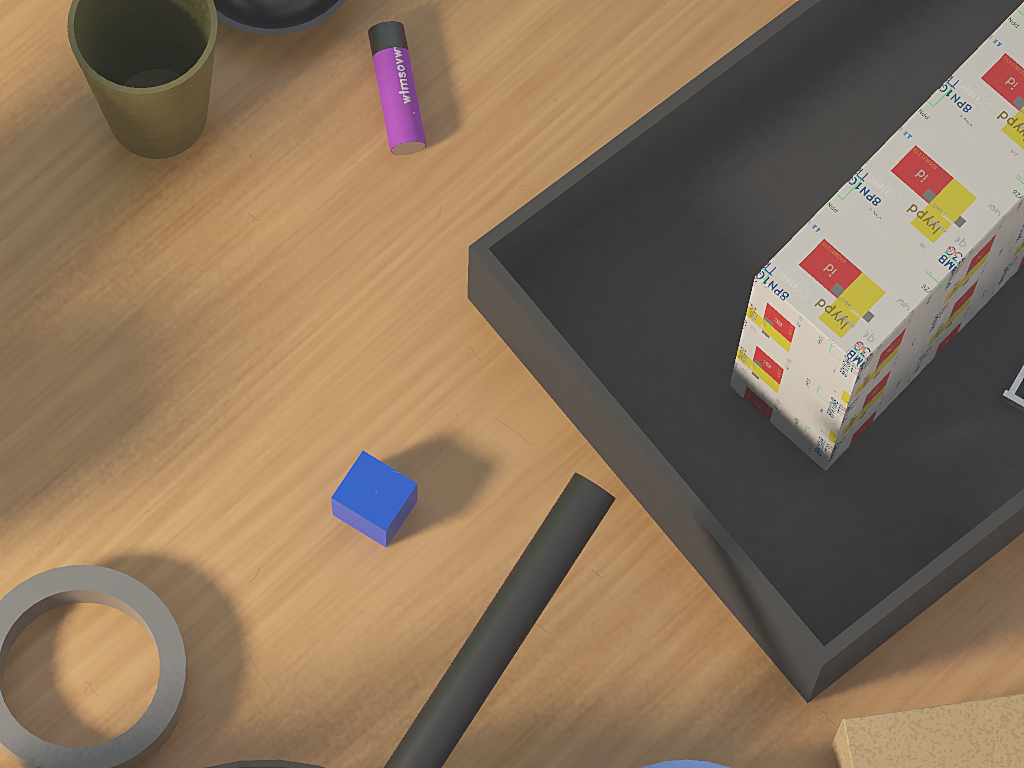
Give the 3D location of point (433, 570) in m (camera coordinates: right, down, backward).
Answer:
(-0.038, 0.089, -1.934)

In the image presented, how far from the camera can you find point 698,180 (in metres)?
1.994

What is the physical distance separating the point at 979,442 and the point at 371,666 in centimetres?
31.4

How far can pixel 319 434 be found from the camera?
195.3cm

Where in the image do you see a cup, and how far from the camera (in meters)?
(147, 60), 1.996 meters

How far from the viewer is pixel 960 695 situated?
6.299 ft

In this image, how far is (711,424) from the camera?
6.416 feet

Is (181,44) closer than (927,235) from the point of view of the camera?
No

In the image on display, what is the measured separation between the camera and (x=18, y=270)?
1976mm

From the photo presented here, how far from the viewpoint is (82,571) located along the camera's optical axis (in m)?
1.905

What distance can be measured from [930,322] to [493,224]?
240mm

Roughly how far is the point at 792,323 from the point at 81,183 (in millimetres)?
387

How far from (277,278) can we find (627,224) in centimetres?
17.4

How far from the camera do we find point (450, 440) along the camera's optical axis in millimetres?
1954

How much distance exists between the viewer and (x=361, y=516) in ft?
6.267

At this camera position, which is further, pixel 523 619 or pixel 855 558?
pixel 855 558

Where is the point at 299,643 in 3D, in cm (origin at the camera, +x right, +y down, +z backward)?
(-10.1, 12.4, -192.1)
